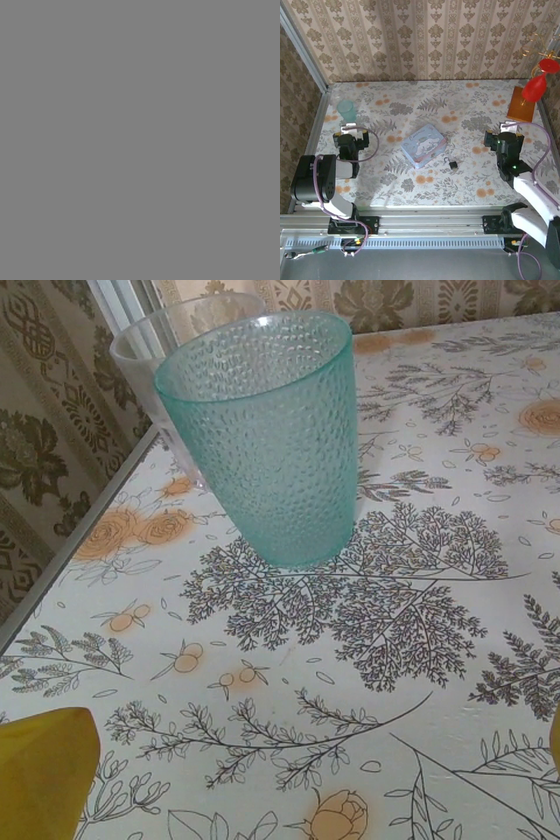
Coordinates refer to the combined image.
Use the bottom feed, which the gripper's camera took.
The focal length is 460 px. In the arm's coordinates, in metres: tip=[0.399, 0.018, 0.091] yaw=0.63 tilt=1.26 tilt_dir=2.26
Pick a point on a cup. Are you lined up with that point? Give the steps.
Cup: pixel (265, 433)
Where the gripper would land if lowered vertically: (362, 830)
Offset right in the picture ≈ -0.016 m
Offset up in the picture ≈ 0.100 m
Picture right, in the arm's axes = (cos(yaw), sin(yaw)) = (cos(0.63), sin(0.63)) = (0.808, 0.589)
Picture up, in the arm's axes = (-sin(yaw), cos(yaw)) = (-0.589, 0.808)
Move = offset right · picture right + offset up · picture up = -0.016 · (0.808, 0.589) + 0.100 · (-0.589, 0.808) = (-0.072, 0.071) m
New position = tip + move = (0.399, 0.018) + (-0.072, 0.071) = (0.327, 0.089) m
Distance to move = √((-0.072)² + 0.071²) = 0.101 m
Lined up (within 0.02 m)? 0.101 ≥ 0.02, so no
